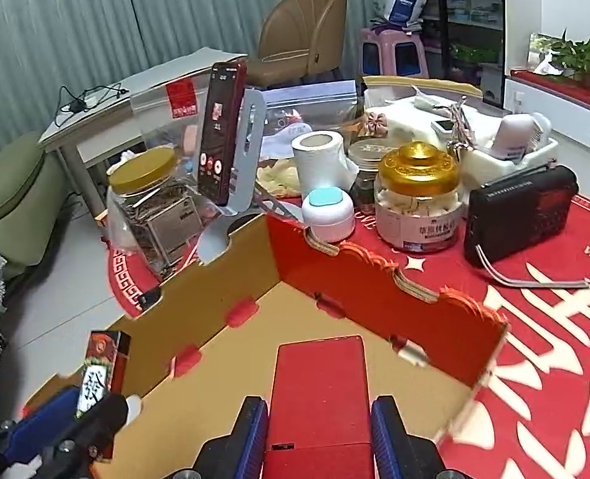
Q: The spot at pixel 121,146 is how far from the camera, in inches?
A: 48.3 inches.
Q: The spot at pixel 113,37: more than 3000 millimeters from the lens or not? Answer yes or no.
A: No.
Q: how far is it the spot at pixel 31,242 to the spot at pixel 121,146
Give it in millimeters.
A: 555 millimeters.
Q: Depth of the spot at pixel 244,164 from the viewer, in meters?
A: 0.395 meters.
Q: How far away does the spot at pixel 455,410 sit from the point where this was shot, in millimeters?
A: 260 millimeters.
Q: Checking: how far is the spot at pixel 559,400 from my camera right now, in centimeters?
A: 24.3 centimeters.
